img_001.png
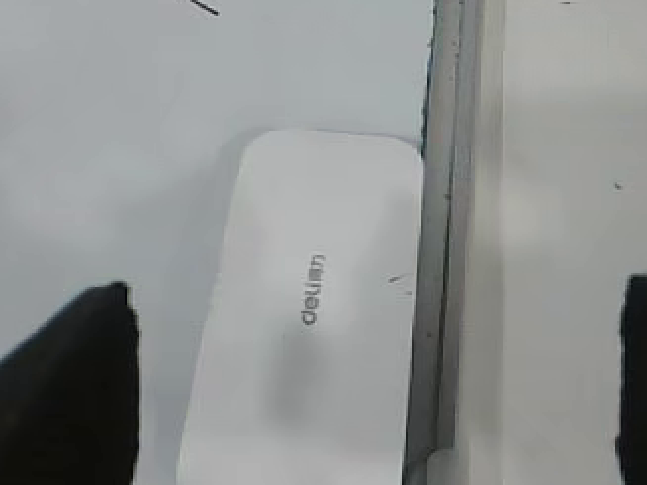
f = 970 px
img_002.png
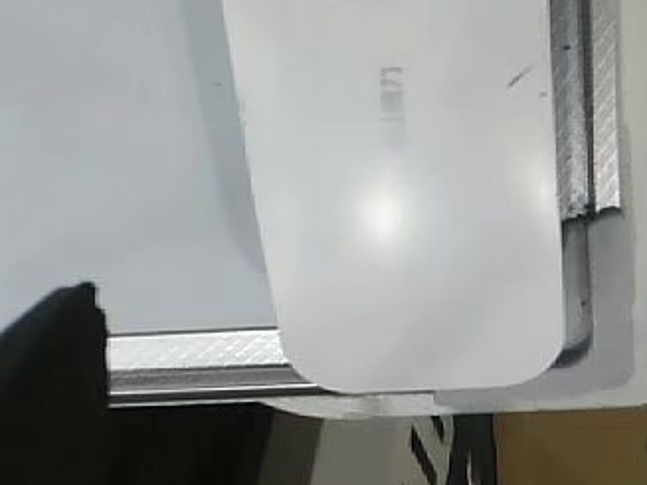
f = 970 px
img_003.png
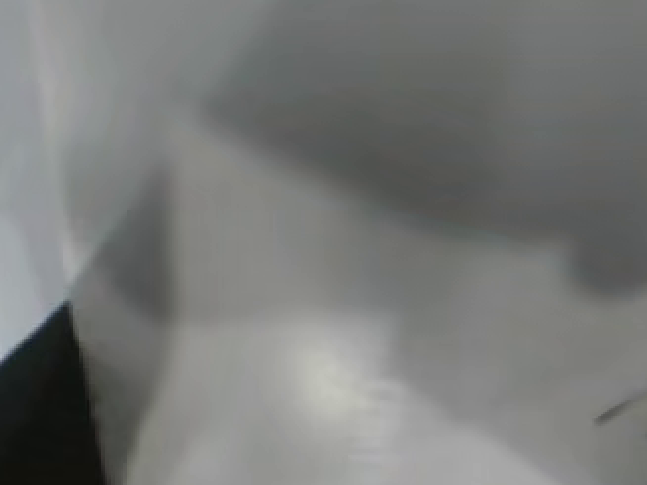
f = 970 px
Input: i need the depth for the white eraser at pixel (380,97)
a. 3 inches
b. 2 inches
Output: a
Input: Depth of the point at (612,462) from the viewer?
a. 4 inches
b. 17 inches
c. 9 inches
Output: a
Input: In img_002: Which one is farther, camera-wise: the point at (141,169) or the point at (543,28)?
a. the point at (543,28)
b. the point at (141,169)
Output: b
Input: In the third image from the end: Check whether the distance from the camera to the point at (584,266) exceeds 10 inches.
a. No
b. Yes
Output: b
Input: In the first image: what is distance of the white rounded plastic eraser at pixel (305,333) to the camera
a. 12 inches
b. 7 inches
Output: a
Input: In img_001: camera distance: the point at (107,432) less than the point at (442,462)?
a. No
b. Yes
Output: b
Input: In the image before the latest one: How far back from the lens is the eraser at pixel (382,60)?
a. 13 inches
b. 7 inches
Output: b
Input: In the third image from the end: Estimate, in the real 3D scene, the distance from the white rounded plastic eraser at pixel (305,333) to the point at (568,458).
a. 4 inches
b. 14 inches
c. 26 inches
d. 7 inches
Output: a
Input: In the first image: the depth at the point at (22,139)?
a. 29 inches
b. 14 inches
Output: b
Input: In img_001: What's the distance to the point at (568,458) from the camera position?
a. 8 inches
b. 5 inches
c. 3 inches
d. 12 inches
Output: d
